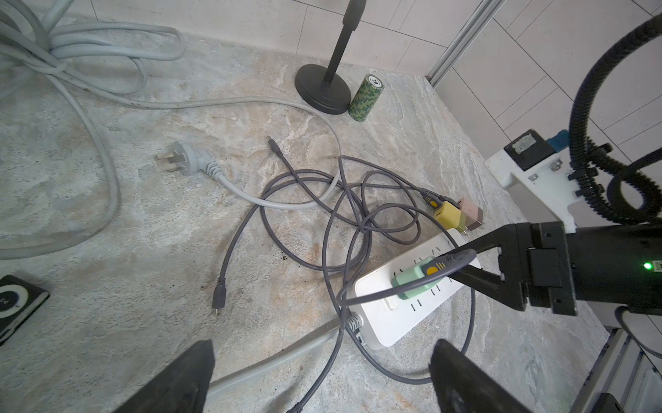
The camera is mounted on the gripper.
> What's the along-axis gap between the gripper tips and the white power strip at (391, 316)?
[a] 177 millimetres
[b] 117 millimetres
b
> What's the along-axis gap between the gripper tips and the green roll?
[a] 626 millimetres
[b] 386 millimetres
b
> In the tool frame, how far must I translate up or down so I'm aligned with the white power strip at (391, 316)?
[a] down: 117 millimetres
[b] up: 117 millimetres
a
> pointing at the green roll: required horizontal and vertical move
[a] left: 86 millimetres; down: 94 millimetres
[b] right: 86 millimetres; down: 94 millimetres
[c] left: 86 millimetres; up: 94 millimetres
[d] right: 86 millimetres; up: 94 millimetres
d
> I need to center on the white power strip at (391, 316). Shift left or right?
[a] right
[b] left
a
